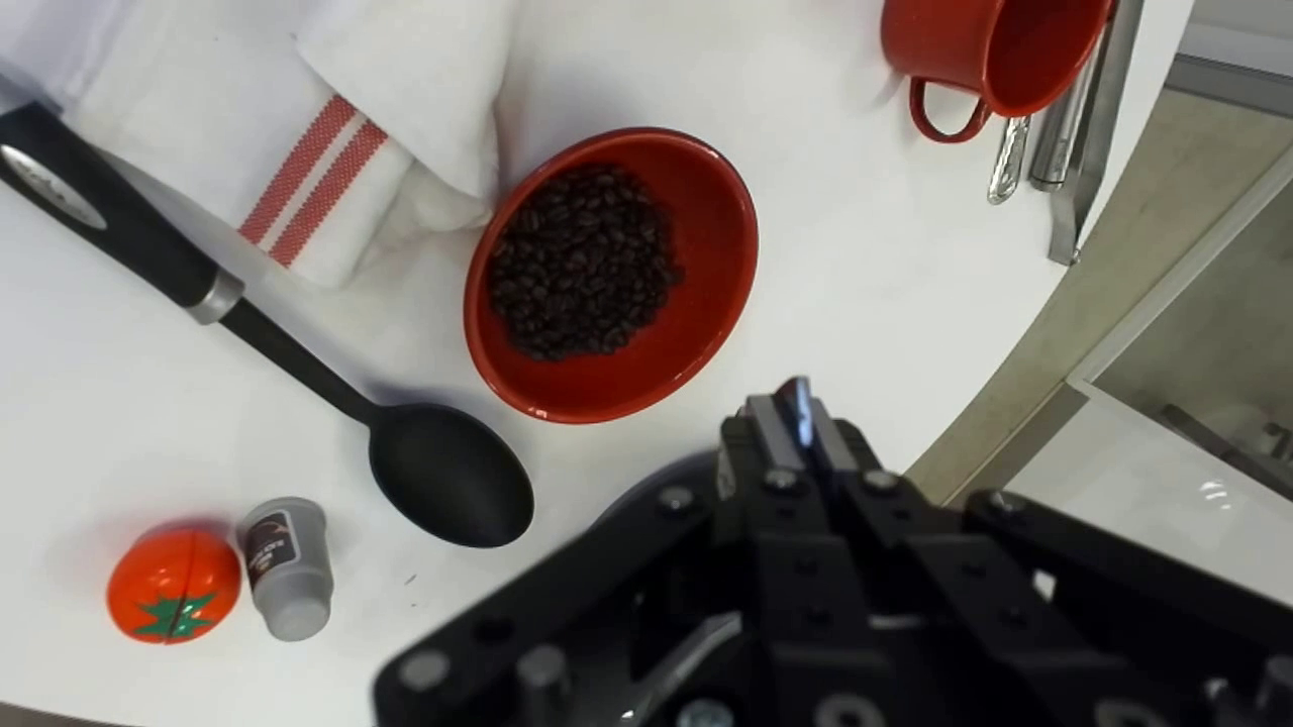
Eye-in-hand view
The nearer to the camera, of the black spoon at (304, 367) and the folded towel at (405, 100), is the folded towel.
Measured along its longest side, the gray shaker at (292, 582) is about 78 mm.
